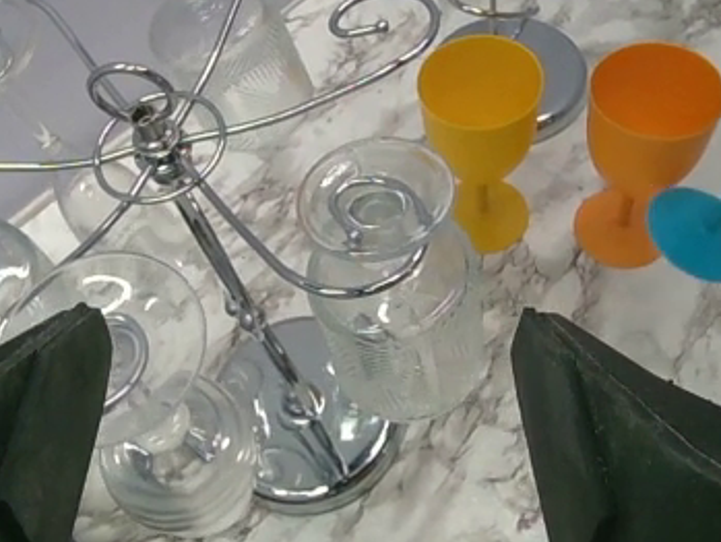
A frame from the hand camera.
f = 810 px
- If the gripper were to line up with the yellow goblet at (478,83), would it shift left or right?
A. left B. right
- B.
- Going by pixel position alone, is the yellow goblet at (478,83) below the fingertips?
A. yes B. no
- B.
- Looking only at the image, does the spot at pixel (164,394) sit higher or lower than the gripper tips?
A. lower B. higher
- A.
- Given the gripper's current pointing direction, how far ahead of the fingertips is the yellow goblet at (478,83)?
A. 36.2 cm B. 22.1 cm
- A.
